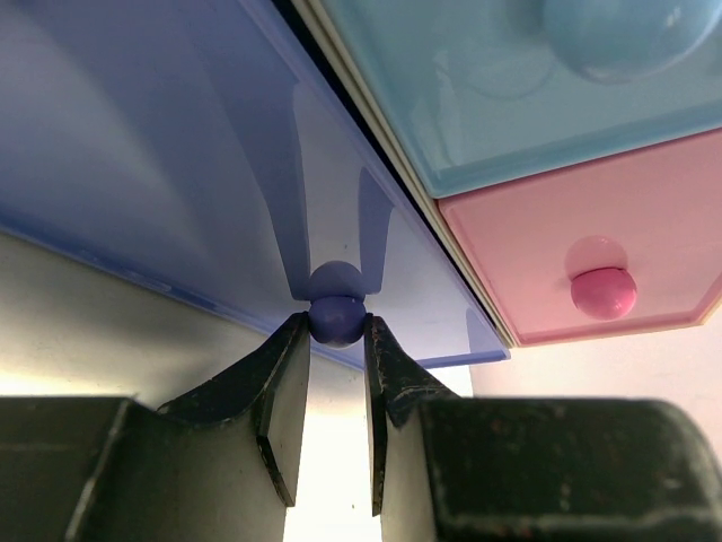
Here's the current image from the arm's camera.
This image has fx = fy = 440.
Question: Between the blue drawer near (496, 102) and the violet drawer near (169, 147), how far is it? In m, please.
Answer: 0.055 metres.

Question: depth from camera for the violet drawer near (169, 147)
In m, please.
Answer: 0.075 metres.

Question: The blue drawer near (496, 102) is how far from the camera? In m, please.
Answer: 0.072 metres.

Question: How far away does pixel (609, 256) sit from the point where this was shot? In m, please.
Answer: 0.129 metres.

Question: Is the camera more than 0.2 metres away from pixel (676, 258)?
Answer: No.

